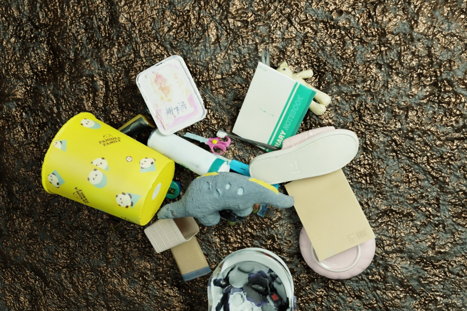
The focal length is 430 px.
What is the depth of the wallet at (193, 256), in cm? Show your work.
Opposite edges: (182, 243), (198, 277)
Real span across the line of sight ≈ 10.6 cm
Span in pixels = √((198 − 182)² + (277 − 243)²) = 38 px
Depth = focal length × real span ÷ span in pixels = 430 × 10.6 ÷ 38 = 119.9 cm
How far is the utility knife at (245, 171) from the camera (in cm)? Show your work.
Opposite edges: (213, 162), (279, 185)
Real span across the line of sight ≈ 18.2 cm
Span in pixels = √((279 − 213)² + (185 − 162)²) = 70 px
Depth = focal length × real span ÷ span in pixels = 430 × 18.2 ÷ 70 = 111.8 cm
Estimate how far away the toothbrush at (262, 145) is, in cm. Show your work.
Opposite edges: (216, 133), (280, 148)
Real span across the line of sight ≈ 16.5 cm
Span in pixels = √((280 − 216)² + (148 − 133)²) = 66 px
Depth = focal length × real span ÷ span in pixels = 430 × 16.5 ÷ 66 = 107.5 cm
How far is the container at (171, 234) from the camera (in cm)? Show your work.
Opposite edges: (149, 240), (195, 221)
Real span across the line of sight ≈ 13.8 cm
Span in pixels = √((195 − 149)² + (240 − 221)²) = 50 px
Depth = focal length × real span ÷ span in pixels = 430 × 13.8 ÷ 50 = 118.7 cm
